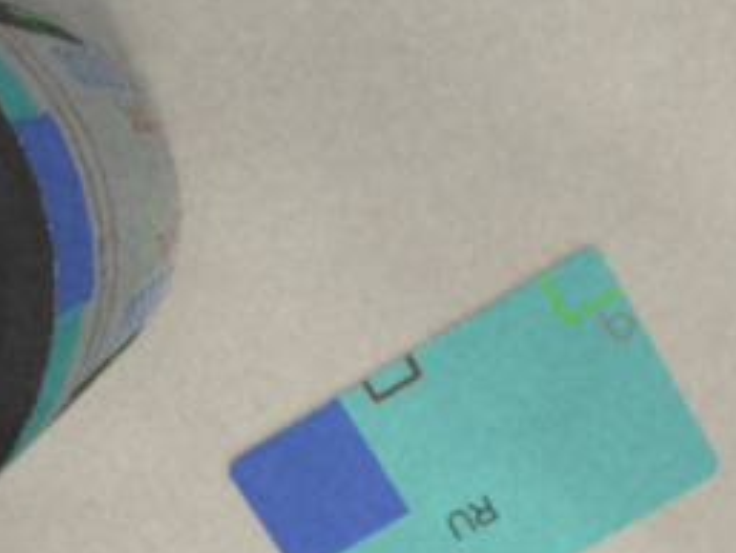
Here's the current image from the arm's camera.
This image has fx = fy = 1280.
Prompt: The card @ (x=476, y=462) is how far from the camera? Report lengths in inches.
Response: Approx. 10.0 in

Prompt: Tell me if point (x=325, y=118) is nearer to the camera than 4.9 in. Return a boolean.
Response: False

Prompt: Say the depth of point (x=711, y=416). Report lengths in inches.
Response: Approx. 10.0 in

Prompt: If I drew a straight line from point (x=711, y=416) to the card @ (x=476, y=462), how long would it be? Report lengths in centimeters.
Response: Approx. 4.8 cm

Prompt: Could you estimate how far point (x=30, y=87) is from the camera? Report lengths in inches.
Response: Approx. 6.3 in

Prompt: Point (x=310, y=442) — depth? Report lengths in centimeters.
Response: Approx. 25.4 cm

